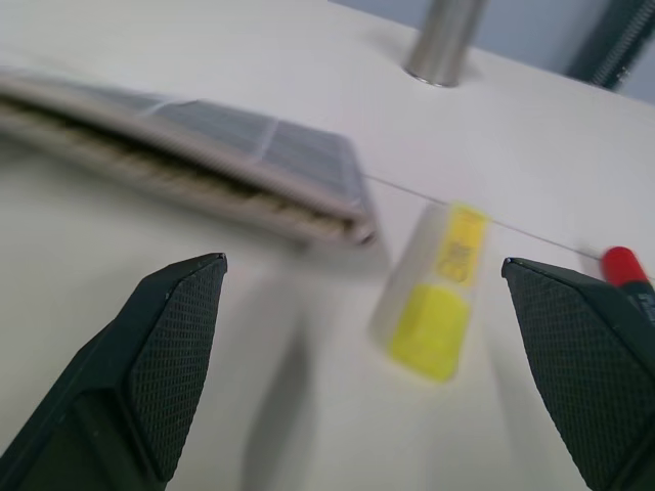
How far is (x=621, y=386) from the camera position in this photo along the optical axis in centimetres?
6.2

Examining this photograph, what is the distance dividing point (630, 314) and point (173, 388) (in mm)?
78

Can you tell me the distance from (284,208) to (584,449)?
11.4 centimetres

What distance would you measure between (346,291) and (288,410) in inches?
2.36

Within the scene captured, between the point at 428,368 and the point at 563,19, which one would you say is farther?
the point at 563,19

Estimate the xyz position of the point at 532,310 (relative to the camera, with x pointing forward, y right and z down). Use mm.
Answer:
(88, 46, 14)

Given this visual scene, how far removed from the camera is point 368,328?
165 millimetres

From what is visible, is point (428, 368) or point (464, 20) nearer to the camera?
point (428, 368)

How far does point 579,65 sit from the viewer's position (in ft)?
2.828

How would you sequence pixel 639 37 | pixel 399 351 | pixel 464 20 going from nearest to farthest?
pixel 399 351, pixel 464 20, pixel 639 37

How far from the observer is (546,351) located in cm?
8.2

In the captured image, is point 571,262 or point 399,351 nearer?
point 399,351

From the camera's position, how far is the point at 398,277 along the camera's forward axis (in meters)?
0.189

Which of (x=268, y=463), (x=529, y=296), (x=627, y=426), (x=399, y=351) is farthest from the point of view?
(x=399, y=351)

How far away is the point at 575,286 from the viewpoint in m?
0.075

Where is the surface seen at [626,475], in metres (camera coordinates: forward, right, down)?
(0.062, 0.047, 0.036)

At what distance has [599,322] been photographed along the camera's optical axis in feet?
0.220

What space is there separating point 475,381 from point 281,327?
77 mm

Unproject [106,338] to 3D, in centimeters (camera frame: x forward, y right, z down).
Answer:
(6.2, -3.3, 1.4)

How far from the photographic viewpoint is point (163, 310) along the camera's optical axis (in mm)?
67

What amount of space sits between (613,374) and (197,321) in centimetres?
7.4

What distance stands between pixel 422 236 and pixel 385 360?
0.087 m

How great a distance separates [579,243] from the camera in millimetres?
259
